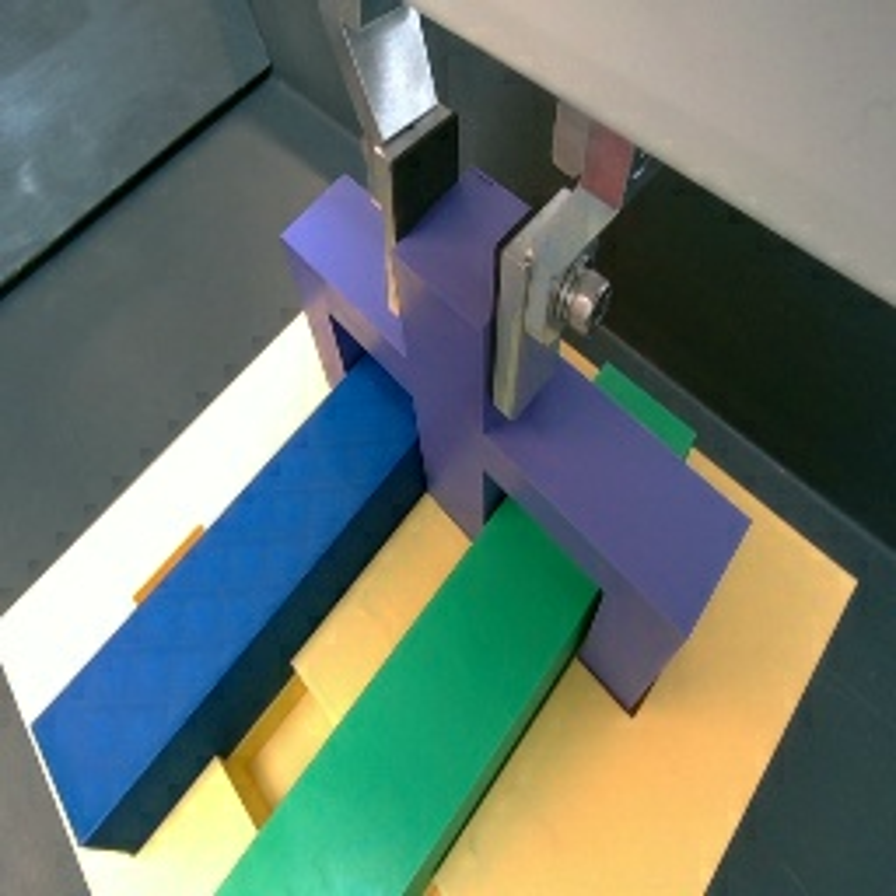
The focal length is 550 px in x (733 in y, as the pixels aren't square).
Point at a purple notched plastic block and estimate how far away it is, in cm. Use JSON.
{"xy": [659, 544], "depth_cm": 13.5}
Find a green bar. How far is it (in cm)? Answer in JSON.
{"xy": [379, 810], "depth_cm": 14.9}
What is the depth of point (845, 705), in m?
0.22
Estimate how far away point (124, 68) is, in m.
0.40
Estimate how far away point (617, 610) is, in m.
0.14
